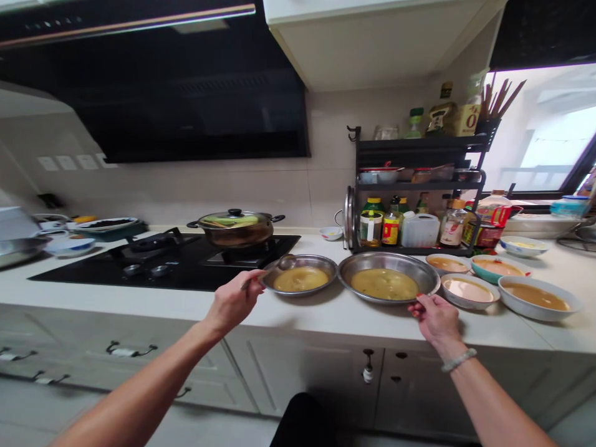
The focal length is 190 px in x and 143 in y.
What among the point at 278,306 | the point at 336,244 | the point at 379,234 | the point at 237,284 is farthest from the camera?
the point at 336,244

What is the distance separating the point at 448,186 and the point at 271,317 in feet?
2.434

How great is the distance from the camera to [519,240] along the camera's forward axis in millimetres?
572

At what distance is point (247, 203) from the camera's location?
1.216m

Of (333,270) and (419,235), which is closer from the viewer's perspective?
(333,270)

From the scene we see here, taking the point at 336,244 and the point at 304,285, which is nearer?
the point at 304,285

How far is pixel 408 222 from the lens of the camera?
634mm

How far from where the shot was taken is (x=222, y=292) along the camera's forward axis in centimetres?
31.6

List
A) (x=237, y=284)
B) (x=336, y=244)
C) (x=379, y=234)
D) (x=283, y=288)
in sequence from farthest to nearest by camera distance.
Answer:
(x=336, y=244) → (x=379, y=234) → (x=283, y=288) → (x=237, y=284)

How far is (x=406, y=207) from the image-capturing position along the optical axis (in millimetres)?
700

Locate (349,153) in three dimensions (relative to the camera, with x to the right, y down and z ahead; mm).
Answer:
(214, -381, 772)

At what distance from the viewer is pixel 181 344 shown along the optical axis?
0.298m

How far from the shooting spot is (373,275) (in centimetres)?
53.5

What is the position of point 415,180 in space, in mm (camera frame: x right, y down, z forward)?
(394, -191, 587)

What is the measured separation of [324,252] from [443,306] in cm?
49.3

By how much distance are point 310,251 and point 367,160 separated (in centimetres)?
50.7

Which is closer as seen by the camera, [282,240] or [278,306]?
[278,306]

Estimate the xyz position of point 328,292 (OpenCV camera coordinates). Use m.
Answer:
(0.080, 0.234, 0.486)

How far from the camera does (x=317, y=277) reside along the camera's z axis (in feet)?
1.831

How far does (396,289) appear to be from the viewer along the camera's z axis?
1.527 feet

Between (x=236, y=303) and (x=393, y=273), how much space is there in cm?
43.9

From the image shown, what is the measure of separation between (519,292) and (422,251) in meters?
0.276

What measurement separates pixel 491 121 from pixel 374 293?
2.534 ft
